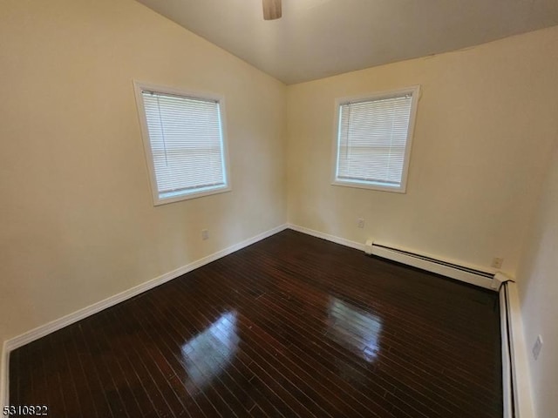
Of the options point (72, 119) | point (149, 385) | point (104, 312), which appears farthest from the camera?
point (104, 312)

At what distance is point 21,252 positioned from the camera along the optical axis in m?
1.67

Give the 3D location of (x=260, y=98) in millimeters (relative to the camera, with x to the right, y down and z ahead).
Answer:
(-261, -1539, 3135)

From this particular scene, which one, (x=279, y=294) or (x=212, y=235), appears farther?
(x=212, y=235)

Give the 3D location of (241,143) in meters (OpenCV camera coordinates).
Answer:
(-0.51, -0.88, 3.02)

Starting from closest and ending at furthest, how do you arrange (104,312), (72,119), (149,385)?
(149,385) < (72,119) < (104,312)

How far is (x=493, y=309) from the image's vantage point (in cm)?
205

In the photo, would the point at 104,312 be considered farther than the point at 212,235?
No

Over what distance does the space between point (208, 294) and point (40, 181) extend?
1.65 meters

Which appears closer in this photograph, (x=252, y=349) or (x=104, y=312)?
(x=252, y=349)

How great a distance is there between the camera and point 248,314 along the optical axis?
2027 mm

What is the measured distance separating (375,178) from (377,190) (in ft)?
0.52

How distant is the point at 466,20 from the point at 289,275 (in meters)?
2.78

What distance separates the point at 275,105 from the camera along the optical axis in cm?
338

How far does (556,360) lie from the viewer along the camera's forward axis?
3.27ft

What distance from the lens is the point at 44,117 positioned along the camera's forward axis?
1.64m

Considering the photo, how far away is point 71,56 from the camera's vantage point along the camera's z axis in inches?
66.8

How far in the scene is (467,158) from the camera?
88.9 inches

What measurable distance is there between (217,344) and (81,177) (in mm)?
1752

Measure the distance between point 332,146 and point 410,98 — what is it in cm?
104

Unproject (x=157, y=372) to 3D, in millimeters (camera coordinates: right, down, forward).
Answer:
(-820, 1102, 1515)

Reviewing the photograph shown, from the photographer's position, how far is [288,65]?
114 inches

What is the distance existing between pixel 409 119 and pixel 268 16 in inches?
73.4
